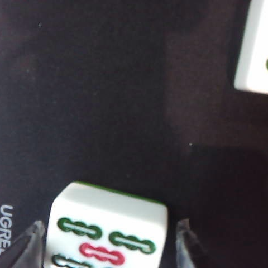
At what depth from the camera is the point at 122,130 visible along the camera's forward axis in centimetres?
10.7

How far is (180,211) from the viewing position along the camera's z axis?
111 mm

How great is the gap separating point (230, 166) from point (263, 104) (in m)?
0.027

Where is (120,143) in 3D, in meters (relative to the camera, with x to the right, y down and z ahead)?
(-0.006, 0.004, 0.109)

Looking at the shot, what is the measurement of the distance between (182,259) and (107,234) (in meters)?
0.029

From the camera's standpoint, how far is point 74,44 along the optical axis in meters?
0.104

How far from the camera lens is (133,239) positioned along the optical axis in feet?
0.300

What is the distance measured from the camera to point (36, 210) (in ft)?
0.399

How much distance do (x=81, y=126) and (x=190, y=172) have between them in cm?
5.1

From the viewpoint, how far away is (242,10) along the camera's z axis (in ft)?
0.301

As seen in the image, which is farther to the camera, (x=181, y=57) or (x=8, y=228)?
(x=8, y=228)

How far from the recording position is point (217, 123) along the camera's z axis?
101 millimetres

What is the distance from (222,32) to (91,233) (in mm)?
88

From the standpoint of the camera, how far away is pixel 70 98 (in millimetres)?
108

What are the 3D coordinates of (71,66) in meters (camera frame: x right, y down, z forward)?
(-0.026, -0.028, 0.106)
